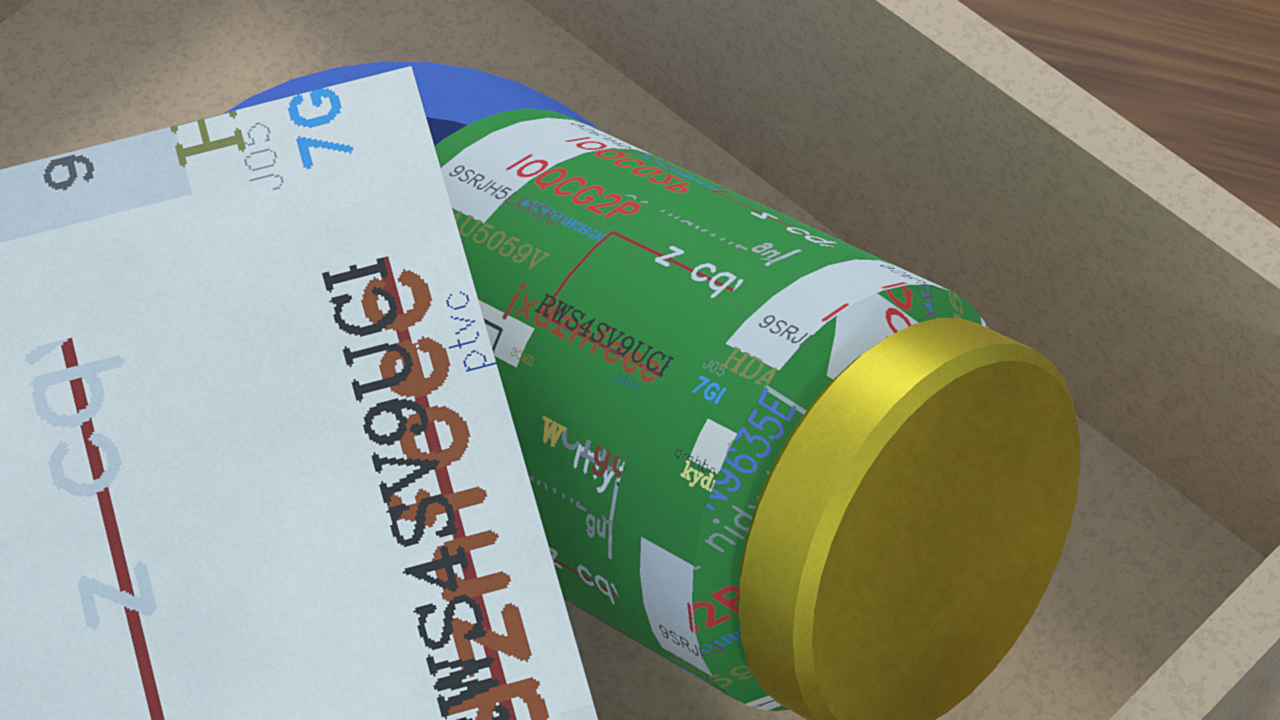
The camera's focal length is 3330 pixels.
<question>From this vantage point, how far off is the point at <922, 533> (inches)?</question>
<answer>19.7 inches, roughly.</answer>
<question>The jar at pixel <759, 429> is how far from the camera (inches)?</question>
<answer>It's about 19.4 inches away.</answer>
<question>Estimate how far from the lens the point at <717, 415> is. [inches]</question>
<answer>Its depth is about 19.5 inches.</answer>
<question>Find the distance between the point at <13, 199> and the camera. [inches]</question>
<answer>The point at <13, 199> sits about 20.2 inches away.</answer>
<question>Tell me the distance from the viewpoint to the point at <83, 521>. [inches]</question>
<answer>I'd say 19.5 inches.</answer>
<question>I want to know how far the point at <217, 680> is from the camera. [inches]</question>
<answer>Roughly 19.2 inches.</answer>
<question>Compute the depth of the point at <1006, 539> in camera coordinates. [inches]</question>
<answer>Looks like 20.4 inches.</answer>
